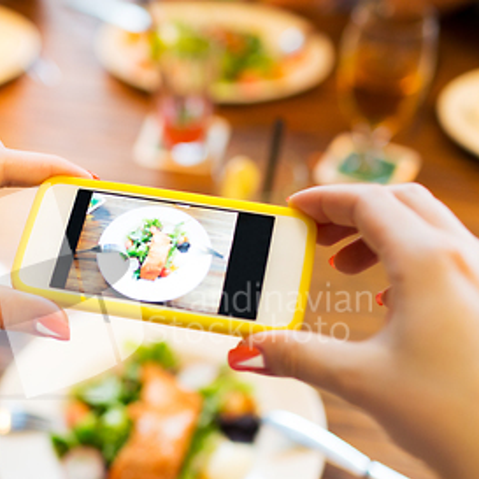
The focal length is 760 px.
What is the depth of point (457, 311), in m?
0.247
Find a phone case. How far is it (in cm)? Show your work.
Position in the image: (148, 307)
Endpoints: (18, 251), (309, 279)
Apparent span = sqrt((309 - 18)**2 + (279 - 251)**2) = 292 px
Physical span ~ 11.7 cm
Distance = focal length * physical span / apparent span = 760 * 11.7 / 292 = 30.5 cm
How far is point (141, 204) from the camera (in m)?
0.325
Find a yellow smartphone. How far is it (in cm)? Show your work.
Position in the image: (167, 255)
Endpoints: (23, 237), (311, 272)
Apparent span = sqrt((311 - 23)**2 + (272 - 237)**2) = 290 px
Physical span ~ 11.9 cm
Distance = focal length * physical span / apparent span = 760 * 11.9 / 290 = 31.2 cm
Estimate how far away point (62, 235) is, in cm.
31.8
